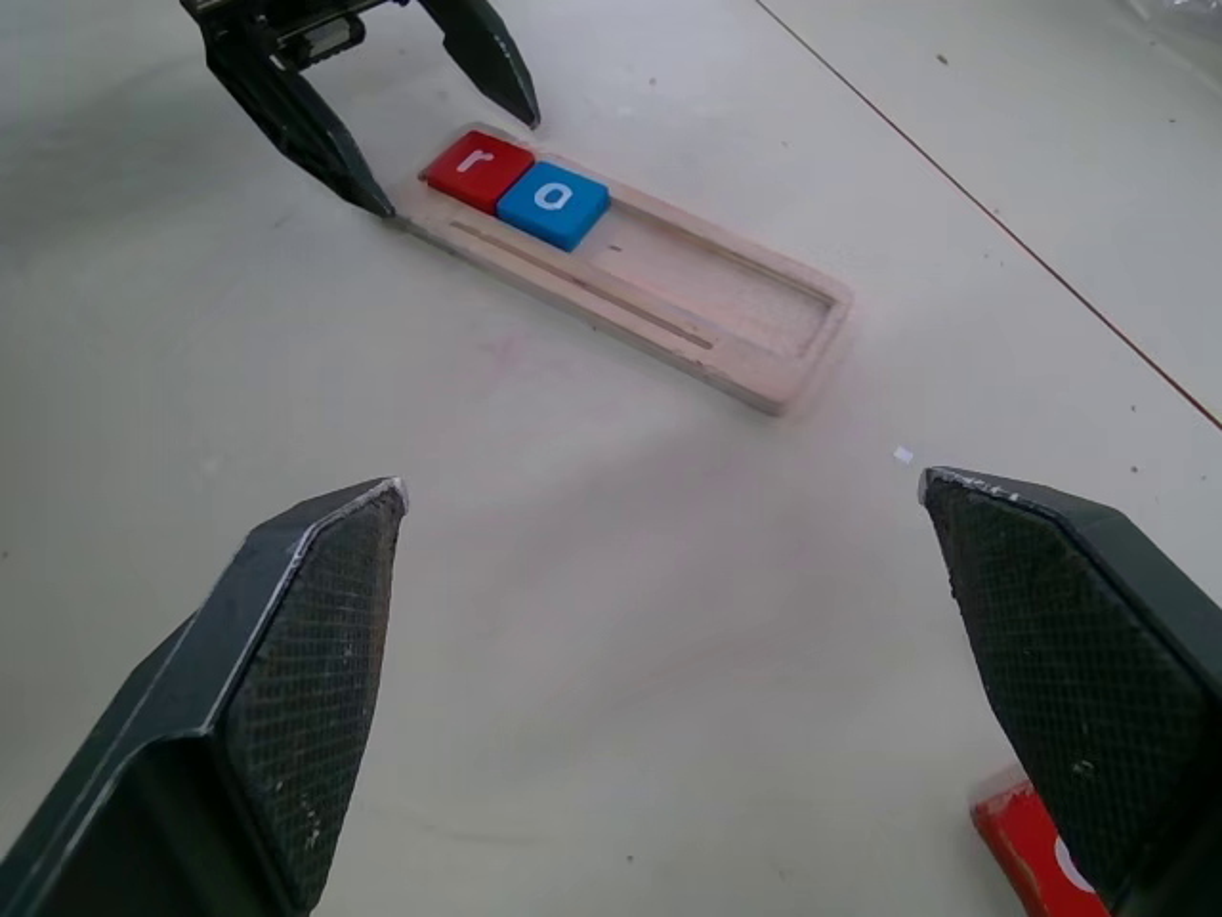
Prompt: Does the blue block at pixel (x=554, y=201) measure more than 0.05 metres in width? (yes/no)
Response: No

Prompt: Hey, the place where the wooden tray at pixel (x=694, y=295) is: how would the blue block at pixel (x=554, y=201) have to move to get there, in the camera's left/right, up/down and forward/back? (Unit: meters)
Response: right 0.048, then down 0.037, then back 0.015

